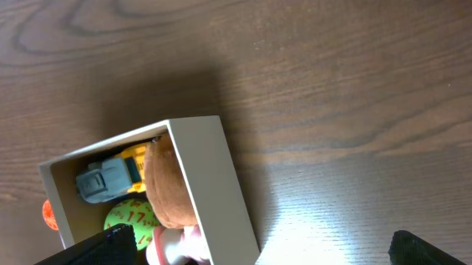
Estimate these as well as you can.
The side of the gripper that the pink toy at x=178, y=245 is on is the left.
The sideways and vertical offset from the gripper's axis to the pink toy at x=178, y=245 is 10 cm left and 17 cm down.
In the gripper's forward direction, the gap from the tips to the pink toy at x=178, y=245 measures 18 cm.
